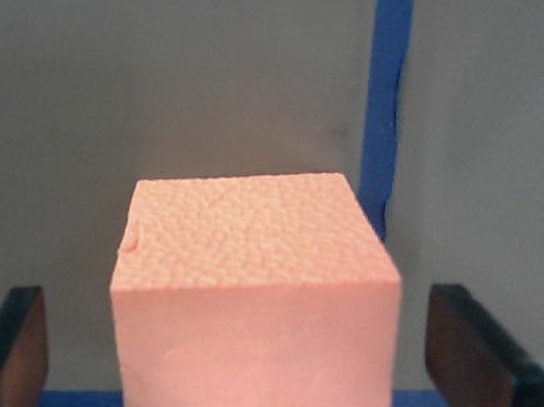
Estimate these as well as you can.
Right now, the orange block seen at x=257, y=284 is 0.03 m from the gripper tips.
